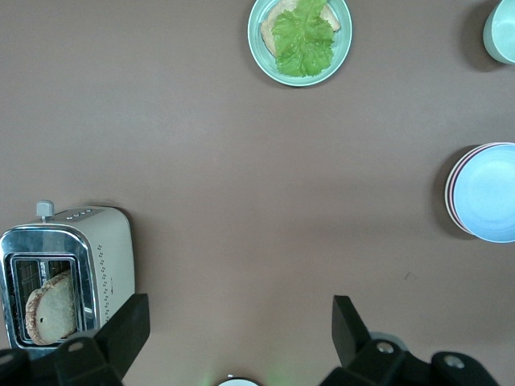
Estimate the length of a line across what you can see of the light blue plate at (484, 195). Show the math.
Real size ≈ 18.5 cm
Opposite edges: (484, 149), (484, 239)
Size in the image = 239 - 149 = 90 px
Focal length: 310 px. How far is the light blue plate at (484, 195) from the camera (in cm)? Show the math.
Distance from the camera = focal length · real size / size in the image = 310 · 18.5 / 90 = 63.7 cm
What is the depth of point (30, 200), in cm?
64.4
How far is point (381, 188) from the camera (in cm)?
65.2
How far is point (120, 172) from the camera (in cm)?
63.8
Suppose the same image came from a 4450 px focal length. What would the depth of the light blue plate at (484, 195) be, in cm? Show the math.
Distance from the camera = focal length · real size / size in the image = 4450 · 18.5 / 90 = 914.7 cm
